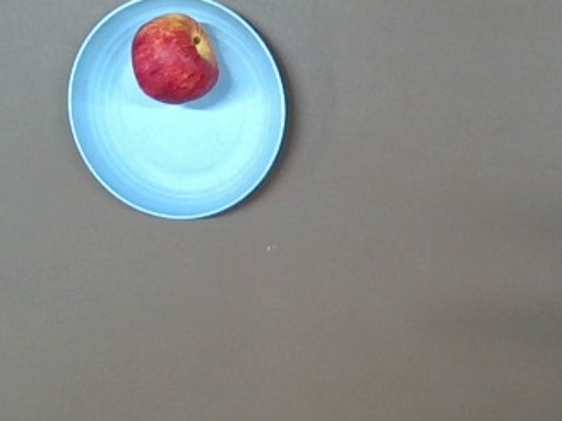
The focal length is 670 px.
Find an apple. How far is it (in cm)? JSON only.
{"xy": [173, 59], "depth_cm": 50.6}
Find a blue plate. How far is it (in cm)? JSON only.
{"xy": [187, 161], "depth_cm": 62.1}
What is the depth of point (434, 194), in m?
0.621
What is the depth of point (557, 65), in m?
0.589
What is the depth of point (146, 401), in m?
0.688
